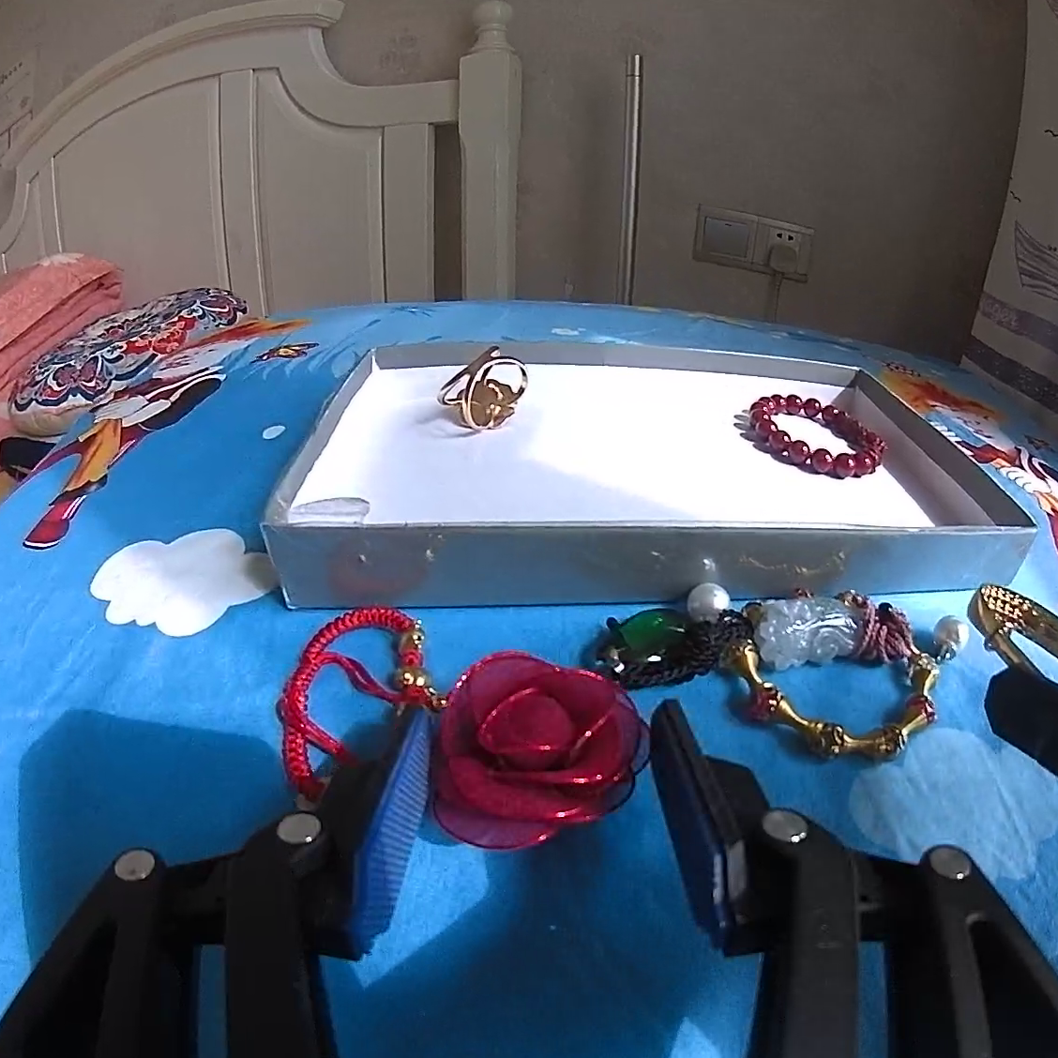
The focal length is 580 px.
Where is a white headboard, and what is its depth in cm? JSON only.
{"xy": [214, 151], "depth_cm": 66.6}
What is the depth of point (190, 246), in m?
0.781
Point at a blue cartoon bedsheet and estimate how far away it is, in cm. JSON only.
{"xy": [73, 702], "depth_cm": 13.8}
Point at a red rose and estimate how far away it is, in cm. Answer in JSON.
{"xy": [536, 748], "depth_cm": 10.3}
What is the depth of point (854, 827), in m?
0.120
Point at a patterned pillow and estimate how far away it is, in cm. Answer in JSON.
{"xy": [114, 350], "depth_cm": 50.4}
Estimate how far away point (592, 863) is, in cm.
11.7
